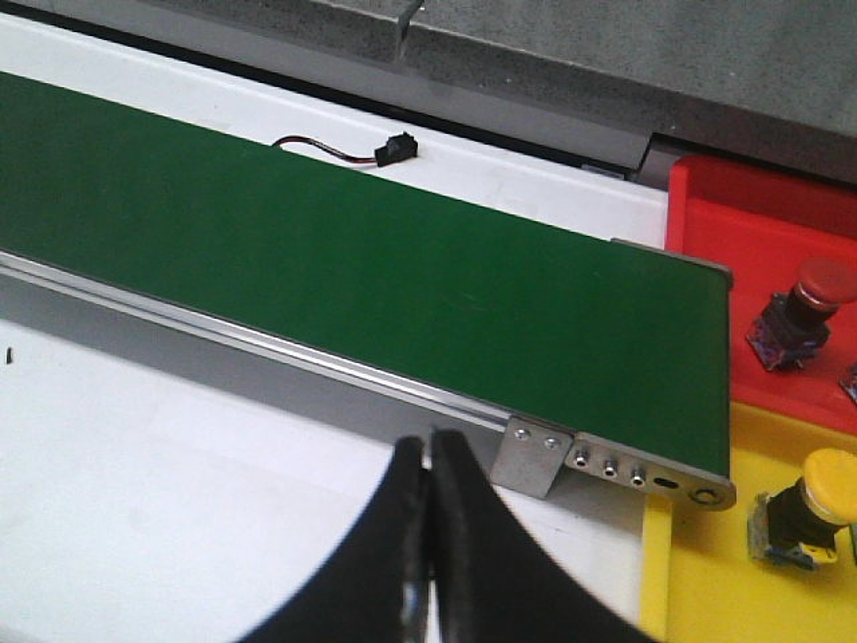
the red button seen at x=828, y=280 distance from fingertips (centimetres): 38
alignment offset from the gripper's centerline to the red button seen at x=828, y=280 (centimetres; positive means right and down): [24, 6]
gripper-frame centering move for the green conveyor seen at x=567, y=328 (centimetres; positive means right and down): [8, 7]
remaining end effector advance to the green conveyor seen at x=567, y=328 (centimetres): 25
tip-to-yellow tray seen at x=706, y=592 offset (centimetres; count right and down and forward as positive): [14, 19, 18]
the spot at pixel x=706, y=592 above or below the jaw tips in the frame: below
